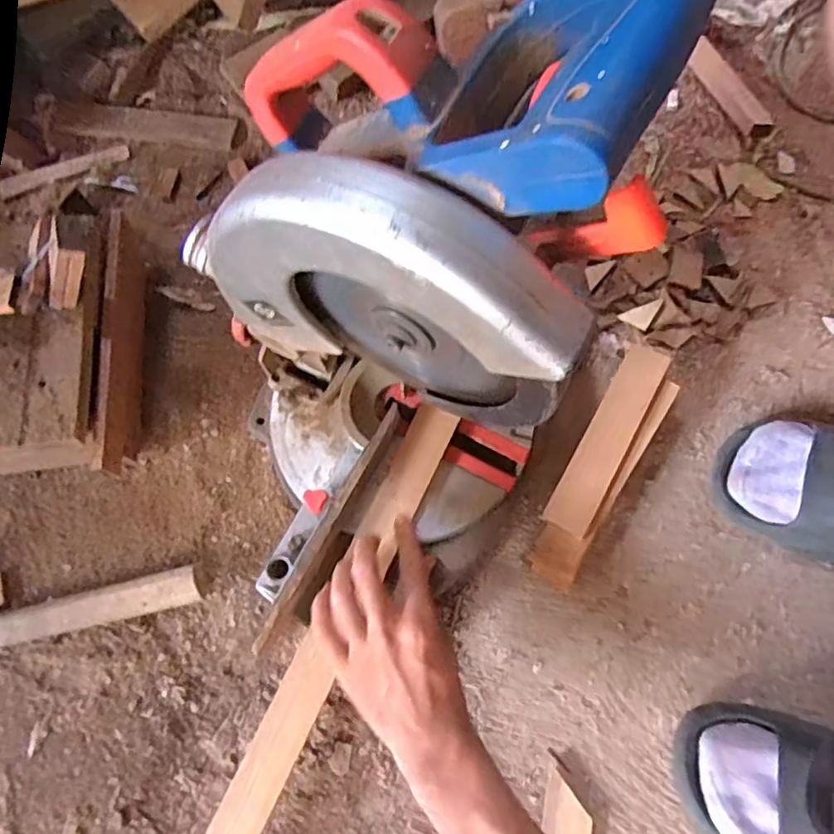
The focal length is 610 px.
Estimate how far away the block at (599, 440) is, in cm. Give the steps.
Edge pixels: (655, 349), (561, 529)
Actual size ~ 17.1 cm
Apparent size = sqrt((655 - 561)**2 + (529 - 349)**2) = 203 px
Depth = focal length * actual size / apparent size = 610 * 17.1 / 203 = 51.4 cm
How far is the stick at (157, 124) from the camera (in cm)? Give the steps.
Edge pixels: (54, 116), (235, 137)
Actual size ~ 19.7 cm
Apparent size = sqrt((235 - 54)**2 + (137 - 116)**2) = 182 px
Depth = focal length * actual size / apparent size = 610 * 19.7 / 182 = 66.0 cm
